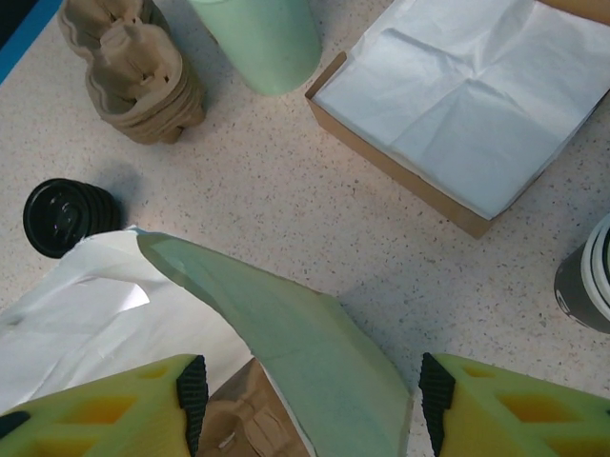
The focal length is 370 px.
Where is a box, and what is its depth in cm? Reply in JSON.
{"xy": [422, 188], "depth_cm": 32.7}
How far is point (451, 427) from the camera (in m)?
0.07
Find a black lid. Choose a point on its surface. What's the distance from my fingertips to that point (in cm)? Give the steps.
Where the fingertips would meet: pixel (311, 370), depth ≈ 9.3 cm
Black lid: pixel (58, 209), depth ≈ 42.9 cm
Ahead = object depth - fingertip depth = 42.9 - 9.3 = 33.6 cm
Right of the fingertips ≈ -28.9 cm
Down from the fingertips ≈ -6.1 cm
Distance = sqrt(ahead^2 + right^2 + down^2) = sqrt(33.6^2 + (-28.9)^2 + (-6.1)^2) = 44.7 cm
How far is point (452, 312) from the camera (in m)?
0.33
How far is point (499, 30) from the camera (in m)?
0.33
